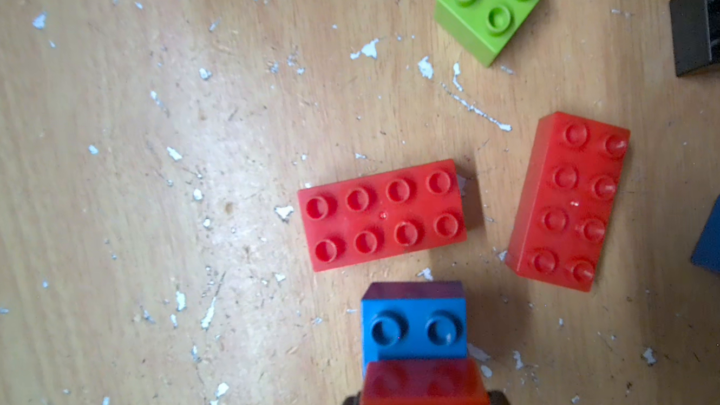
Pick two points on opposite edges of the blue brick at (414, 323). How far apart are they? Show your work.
Physical size ≈ 2.9 cm
Opposite edges: (361, 325), (466, 322)
Size in the image = √((466 - 361)² + (325 - 322)²) = 105 px
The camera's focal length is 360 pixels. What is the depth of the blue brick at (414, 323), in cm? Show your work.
Depth = focal length · physical size / size in the image = 360 · 2.9 / 105 = 9.9 cm
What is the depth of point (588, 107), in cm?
16.0
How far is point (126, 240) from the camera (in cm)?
16.2
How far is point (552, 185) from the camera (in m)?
0.140
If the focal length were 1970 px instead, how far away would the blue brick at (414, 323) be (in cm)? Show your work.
Depth = focal length · physical size / size in the image = 1970 · 2.9 / 105 = 54.4 cm
